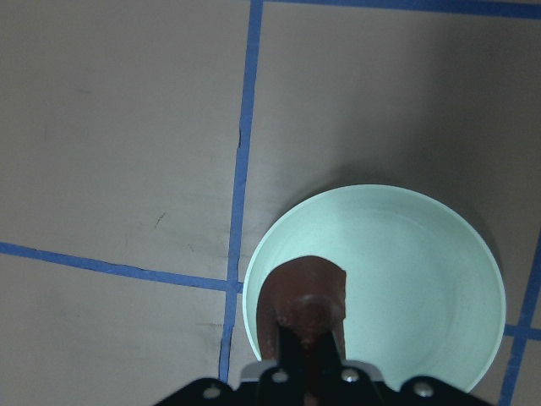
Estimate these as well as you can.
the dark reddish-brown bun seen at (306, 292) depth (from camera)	5.6 inches
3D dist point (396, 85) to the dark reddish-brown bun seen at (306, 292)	8.3 inches
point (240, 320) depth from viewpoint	13.7 inches
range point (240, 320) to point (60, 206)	7.6 inches
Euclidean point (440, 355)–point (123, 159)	12.3 inches
